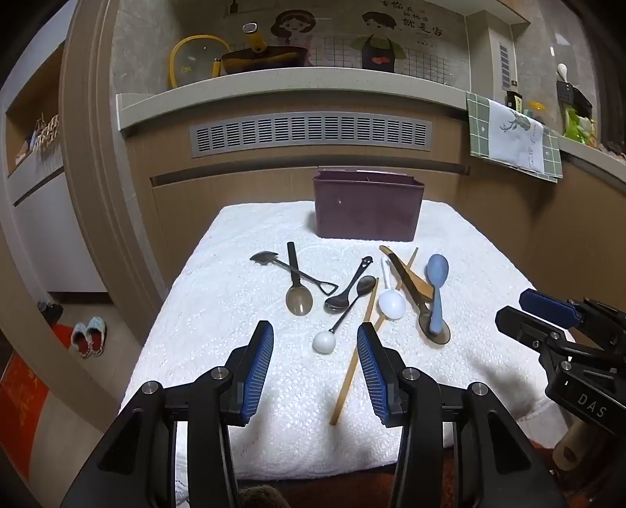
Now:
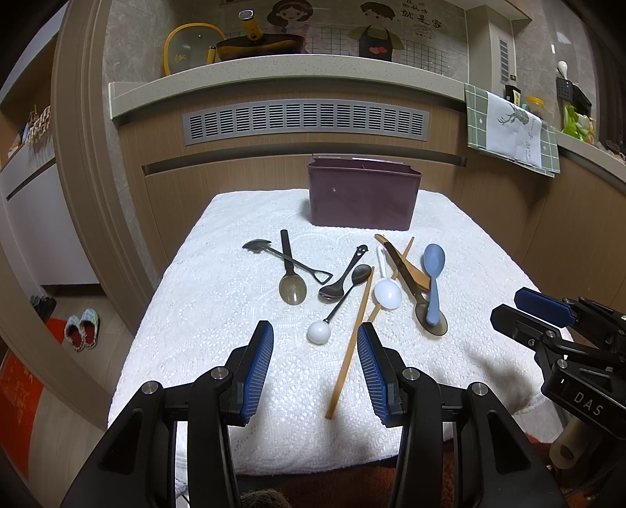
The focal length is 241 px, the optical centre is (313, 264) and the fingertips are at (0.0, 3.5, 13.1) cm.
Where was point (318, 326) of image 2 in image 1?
[323, 335]
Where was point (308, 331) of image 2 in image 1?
[313, 340]
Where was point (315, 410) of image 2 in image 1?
[319, 416]
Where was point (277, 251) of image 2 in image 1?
[284, 263]
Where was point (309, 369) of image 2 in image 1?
[314, 377]
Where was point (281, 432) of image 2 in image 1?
[287, 438]
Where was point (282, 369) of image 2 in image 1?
[288, 377]
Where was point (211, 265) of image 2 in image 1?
[219, 276]
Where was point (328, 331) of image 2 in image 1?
[333, 341]
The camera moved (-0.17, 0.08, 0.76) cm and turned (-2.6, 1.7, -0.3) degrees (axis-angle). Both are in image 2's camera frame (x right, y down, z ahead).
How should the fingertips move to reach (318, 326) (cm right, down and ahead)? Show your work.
Same point in image 1: (323, 335)
Lens distortion: small
Without the rotation = (323, 335) rotated by (2.6, -1.7, 0.3) degrees = (315, 323)
Disparity in x = 315 - 318 = -3 px, too small to triangulate
Depth ~ 22.0 cm
Right of the camera ~ 0.4 cm
Down from the camera ~ 5.8 cm
Offset = (right, down, depth) - fingertips = (0.4, 5.8, 22.0) - (0.0, 3.5, 13.1) = (0.4, 2.3, 8.9) cm
Between the fingers? no
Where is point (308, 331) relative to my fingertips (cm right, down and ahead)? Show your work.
Same point in image 1: (313, 340)
Lens distortion: small
Without the rotation = (313, 340) rotated by (2.6, -1.7, 0.3) degrees = (306, 328)
Disparity in y = 328 - 331 = -3 px, too small to triangulate
Depth ~ 22.2 cm
Right of the camera = (x - centre x) * depth / focal length = (308 - 313) * 22.2 / 241 = -0.5 cm
Down from the camera = (y - centre y) * depth / focal length = (331 - 264) * 22.2 / 241 = 6.2 cm
Offset = (right, down, depth) - fingertips = (-0.5, 6.2, 22.2) - (0.0, 3.5, 13.1) = (-0.5, 2.7, 9.1) cm
Between the fingers? no
